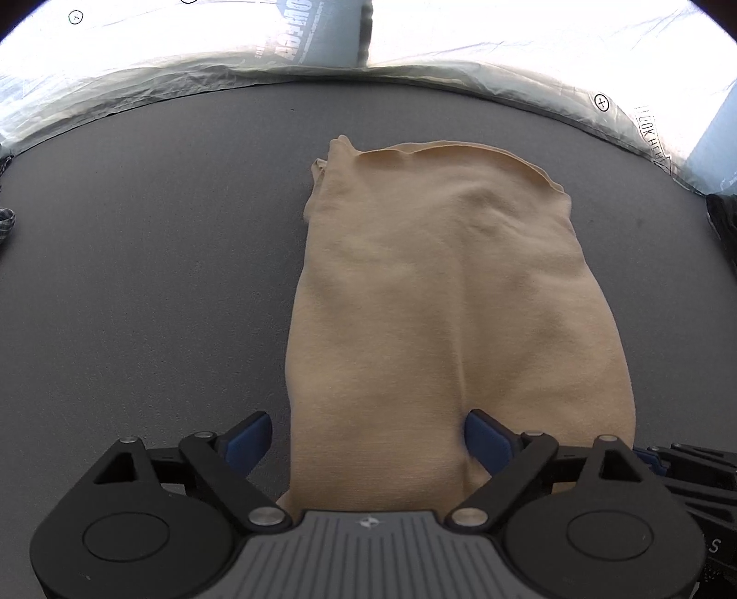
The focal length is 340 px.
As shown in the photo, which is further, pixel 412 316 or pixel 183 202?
pixel 183 202

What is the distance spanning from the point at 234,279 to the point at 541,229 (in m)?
0.19

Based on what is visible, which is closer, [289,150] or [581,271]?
[581,271]

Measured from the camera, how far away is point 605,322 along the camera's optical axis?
0.15m

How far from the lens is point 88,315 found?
0.614 feet

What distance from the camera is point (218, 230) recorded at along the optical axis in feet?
0.74

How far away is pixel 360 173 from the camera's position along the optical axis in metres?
0.20

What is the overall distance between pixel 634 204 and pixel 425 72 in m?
0.30

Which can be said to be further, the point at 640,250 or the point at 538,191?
the point at 640,250

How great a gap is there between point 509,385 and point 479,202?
10.7 cm

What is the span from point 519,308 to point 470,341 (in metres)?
0.03

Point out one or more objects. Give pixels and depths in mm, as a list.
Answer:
- beige garment (438, 286): 155 mm
- grey table (138, 277): 203 mm

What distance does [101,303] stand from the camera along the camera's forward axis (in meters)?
0.19

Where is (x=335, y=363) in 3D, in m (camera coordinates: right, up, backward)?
(-0.014, -0.009, -0.138)

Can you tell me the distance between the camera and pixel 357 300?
152 mm

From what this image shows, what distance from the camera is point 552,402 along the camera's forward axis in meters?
0.14

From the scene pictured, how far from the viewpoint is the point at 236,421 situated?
0.562 ft

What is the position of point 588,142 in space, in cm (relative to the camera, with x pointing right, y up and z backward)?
(30.4, 27.7, -35.3)
